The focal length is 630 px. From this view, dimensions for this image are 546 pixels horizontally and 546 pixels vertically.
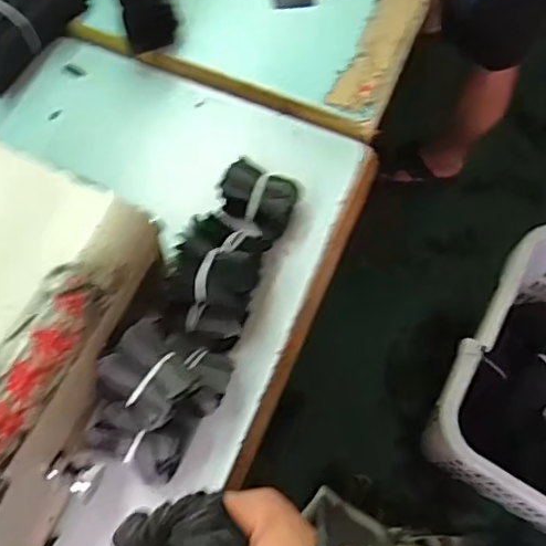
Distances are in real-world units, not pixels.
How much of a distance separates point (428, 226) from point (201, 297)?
1097mm

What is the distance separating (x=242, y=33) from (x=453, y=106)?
2.544 ft

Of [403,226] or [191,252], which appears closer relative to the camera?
[191,252]

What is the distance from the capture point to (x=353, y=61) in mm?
703

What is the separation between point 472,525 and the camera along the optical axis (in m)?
1.28

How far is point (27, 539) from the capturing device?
0.51m

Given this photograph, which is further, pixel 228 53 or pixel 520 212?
pixel 520 212

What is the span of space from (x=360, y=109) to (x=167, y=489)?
16.91 inches

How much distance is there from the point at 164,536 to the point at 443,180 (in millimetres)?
1302

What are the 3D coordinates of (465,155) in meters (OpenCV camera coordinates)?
(0.422, -0.260, 1.416)

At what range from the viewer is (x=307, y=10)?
0.73 meters

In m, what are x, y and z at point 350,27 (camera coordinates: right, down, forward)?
(0.088, -0.279, 0.716)

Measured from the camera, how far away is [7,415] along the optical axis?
0.43 meters

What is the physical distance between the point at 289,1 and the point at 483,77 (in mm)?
660

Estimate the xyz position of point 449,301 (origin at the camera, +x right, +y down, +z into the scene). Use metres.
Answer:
(0.427, 0.068, 1.569)

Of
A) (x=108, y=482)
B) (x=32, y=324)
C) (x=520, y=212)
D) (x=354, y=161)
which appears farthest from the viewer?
(x=520, y=212)

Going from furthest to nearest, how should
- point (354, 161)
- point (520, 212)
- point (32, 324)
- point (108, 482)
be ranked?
point (520, 212), point (354, 161), point (108, 482), point (32, 324)

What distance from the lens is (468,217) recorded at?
1.50 m

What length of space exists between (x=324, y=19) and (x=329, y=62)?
5.9 centimetres

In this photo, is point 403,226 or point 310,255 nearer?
point 310,255

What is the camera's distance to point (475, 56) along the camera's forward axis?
1.25 meters

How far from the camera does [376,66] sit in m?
0.70

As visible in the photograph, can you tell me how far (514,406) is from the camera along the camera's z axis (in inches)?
47.06
